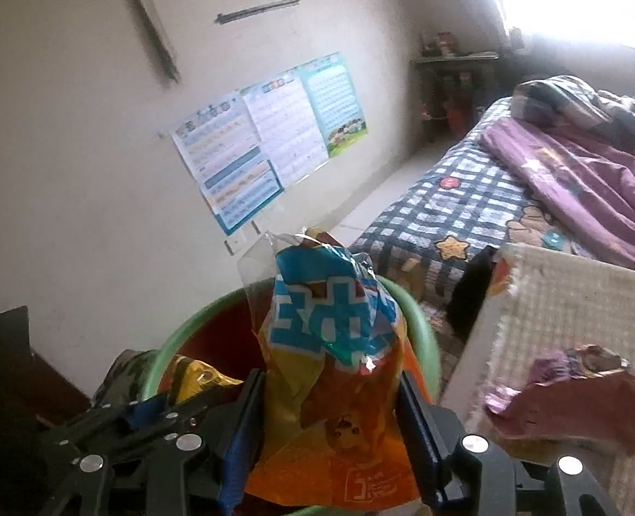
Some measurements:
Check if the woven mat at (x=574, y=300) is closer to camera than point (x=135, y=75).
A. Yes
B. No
A.
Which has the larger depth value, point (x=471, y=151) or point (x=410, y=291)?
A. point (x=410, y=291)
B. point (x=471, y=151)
B.
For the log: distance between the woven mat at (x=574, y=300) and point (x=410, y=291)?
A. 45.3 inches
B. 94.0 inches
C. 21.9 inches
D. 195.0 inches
C.
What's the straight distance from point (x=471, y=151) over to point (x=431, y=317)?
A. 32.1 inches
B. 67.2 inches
A.
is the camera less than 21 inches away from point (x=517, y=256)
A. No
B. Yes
B.
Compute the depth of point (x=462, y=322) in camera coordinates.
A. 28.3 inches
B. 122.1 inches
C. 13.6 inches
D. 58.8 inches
A.
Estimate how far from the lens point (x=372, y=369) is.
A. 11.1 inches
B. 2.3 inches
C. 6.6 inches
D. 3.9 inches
D.
